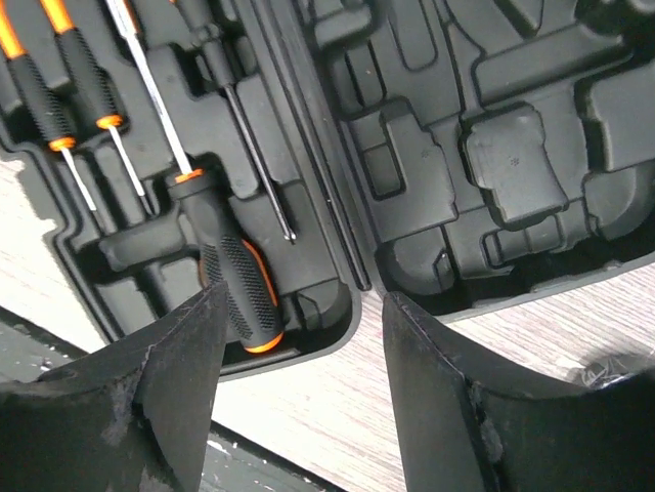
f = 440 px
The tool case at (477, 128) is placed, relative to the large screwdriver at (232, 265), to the right in this shot.
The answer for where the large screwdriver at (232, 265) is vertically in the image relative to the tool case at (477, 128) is down.
